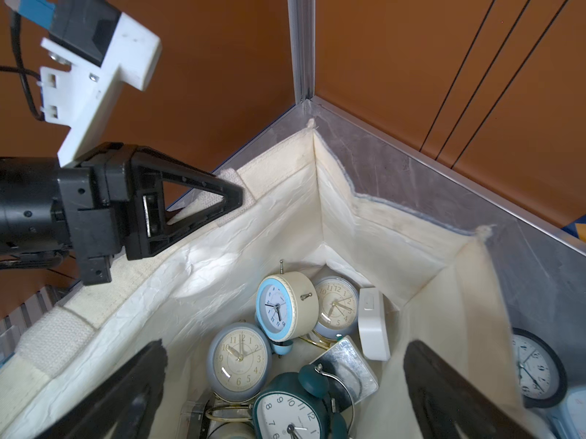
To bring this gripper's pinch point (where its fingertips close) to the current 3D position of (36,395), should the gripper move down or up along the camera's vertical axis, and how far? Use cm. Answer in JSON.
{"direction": "down", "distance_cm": 6.5}

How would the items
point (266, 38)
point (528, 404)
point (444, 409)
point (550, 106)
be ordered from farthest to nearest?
1. point (266, 38)
2. point (550, 106)
3. point (528, 404)
4. point (444, 409)

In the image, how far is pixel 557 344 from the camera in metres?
0.369

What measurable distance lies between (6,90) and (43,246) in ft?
1.041

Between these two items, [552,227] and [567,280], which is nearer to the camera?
[567,280]

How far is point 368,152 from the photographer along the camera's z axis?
22.13 inches

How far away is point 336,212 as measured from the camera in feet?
0.848

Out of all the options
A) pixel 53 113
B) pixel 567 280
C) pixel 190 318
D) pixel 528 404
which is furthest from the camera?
pixel 567 280

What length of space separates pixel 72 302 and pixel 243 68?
1.656 ft

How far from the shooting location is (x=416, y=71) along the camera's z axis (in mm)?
467

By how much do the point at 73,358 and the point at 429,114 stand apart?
618mm

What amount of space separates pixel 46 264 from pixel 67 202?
70 millimetres

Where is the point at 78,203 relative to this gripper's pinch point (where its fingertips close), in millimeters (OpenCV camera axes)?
(-111, -57, 30)

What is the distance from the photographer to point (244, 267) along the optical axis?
270 millimetres

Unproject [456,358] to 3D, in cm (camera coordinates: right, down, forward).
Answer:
(10.2, 8.1, 15.9)

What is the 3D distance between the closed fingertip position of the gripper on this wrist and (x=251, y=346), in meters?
0.264

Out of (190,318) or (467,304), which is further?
(190,318)

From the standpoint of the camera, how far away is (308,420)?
0.269m

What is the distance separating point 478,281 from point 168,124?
0.518 m

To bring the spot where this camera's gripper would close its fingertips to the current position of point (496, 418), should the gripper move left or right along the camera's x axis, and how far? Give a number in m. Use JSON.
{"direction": "right", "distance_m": 0.052}

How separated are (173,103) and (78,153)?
0.374 metres

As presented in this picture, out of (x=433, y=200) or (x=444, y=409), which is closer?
(x=444, y=409)

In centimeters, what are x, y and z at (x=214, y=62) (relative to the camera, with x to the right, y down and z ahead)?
(-15.4, -28.6, 47.1)

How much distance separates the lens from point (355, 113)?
0.637 metres

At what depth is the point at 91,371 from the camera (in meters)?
0.186

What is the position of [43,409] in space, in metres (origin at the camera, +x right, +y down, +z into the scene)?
(-0.177, 0.125, 0.170)

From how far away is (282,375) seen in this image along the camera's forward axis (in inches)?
11.96
